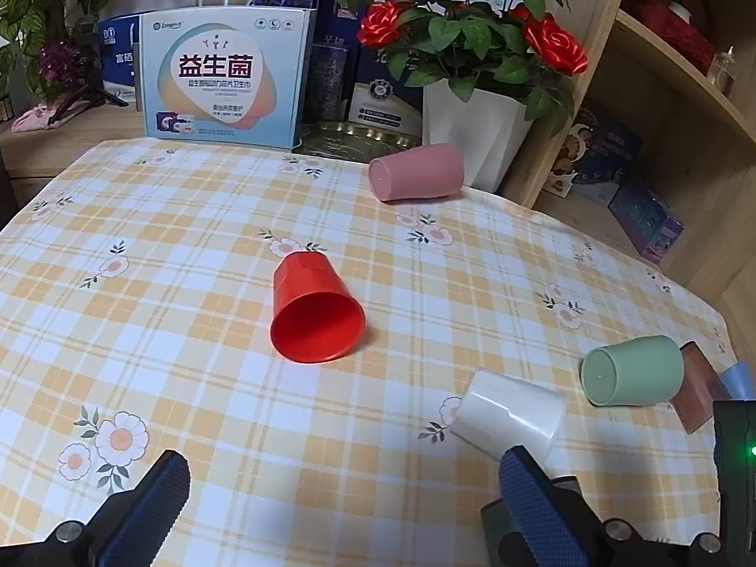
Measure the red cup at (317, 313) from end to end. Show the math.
Actual span: about 8.3 cm
Endpoints: (317, 252), (317, 362)
Apparent span = 362 - 252 = 110 px
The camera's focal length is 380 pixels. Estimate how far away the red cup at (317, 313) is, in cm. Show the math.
Distance = focal length * actual span / apparent span = 380 * 8.3 / 110 = 28.7 cm
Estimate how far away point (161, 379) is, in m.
0.250
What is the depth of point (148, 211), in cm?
36.8
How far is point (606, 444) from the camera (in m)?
0.278
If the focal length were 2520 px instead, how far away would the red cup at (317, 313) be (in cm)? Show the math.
Distance = focal length * actual span / apparent span = 2520 * 8.3 / 110 = 190.1 cm
